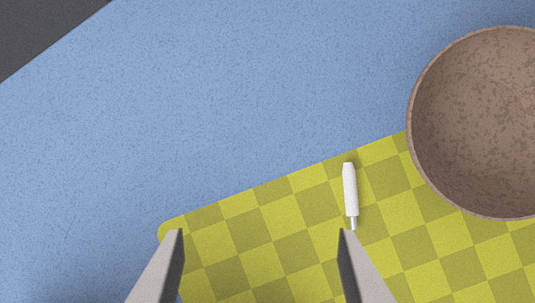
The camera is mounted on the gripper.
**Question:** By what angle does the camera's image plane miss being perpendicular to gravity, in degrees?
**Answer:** 2 deg

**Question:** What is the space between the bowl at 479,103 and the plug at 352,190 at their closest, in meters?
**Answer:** 0.04 m

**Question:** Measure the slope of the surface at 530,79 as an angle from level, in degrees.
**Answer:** 48 deg

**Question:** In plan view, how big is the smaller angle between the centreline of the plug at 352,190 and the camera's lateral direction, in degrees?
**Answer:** 85 deg

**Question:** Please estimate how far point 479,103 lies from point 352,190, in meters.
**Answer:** 0.11 m

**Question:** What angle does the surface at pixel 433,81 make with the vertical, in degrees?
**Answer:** 39 deg

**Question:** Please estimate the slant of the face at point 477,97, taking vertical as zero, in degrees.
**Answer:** 90 deg

